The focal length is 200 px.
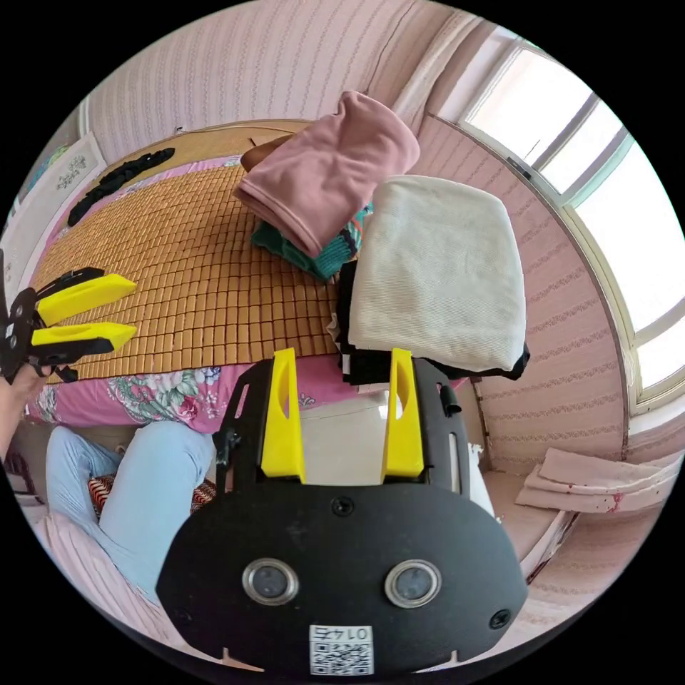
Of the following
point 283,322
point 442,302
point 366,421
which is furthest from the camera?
point 366,421

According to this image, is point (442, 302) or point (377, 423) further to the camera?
point (377, 423)

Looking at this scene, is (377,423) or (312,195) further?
(377,423)

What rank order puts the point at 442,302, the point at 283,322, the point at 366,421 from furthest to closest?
the point at 366,421 → the point at 283,322 → the point at 442,302

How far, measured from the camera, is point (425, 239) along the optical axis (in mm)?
339

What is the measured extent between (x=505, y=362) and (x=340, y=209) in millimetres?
496

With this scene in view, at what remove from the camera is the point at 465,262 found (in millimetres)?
336

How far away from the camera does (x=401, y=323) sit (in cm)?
34.0

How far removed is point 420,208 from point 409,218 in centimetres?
4.0

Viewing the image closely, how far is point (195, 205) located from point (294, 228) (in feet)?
1.81

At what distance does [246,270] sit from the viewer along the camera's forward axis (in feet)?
1.68

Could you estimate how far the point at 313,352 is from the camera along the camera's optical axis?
1.650ft

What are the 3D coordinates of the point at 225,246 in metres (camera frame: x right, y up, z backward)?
(-0.370, 0.325, -0.510)

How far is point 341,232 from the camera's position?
0.51 meters

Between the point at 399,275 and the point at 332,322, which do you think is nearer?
the point at 399,275

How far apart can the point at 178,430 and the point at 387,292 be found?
1.796ft

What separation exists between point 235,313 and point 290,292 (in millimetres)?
160

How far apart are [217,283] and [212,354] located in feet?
0.68

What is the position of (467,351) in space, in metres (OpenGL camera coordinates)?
(0.233, 0.000, -0.341)

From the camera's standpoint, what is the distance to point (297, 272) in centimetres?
55.8

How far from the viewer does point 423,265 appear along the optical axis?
13.42 inches

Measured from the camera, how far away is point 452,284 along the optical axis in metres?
0.34

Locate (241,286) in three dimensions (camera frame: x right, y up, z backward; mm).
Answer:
(-285, 178, -495)
